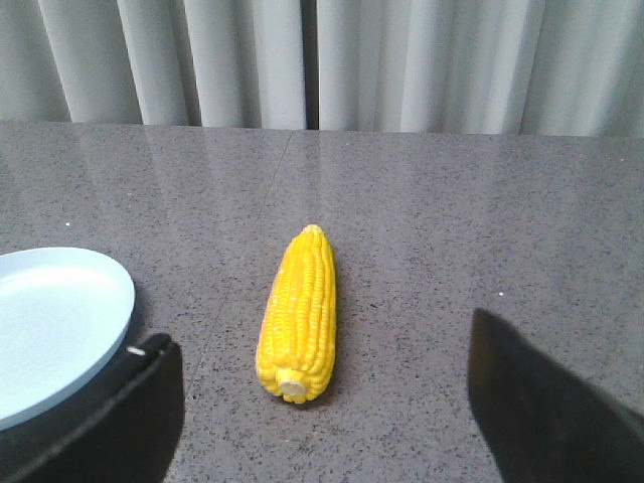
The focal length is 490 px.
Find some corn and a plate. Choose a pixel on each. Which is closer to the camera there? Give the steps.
Corn: pixel (296, 346), depth ~ 30.8 cm
Plate: pixel (65, 297), depth ~ 41.3 cm
Compare the depths: 30.8 < 41.3
Closer to the camera: corn
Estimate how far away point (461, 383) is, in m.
0.336
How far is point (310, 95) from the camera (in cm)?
70.6
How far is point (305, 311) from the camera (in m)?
0.331
